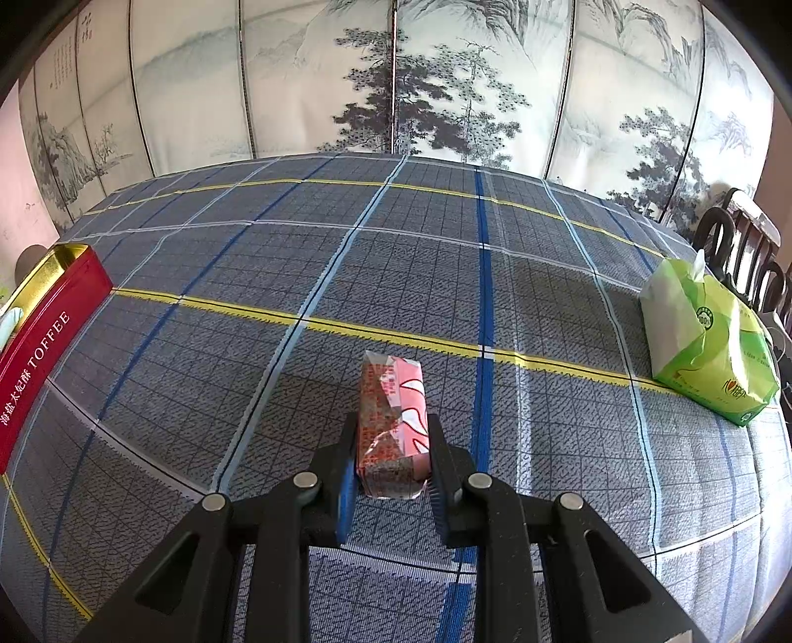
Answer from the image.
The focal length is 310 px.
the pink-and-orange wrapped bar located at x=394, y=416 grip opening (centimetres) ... 2.3
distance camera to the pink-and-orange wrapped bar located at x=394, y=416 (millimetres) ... 101
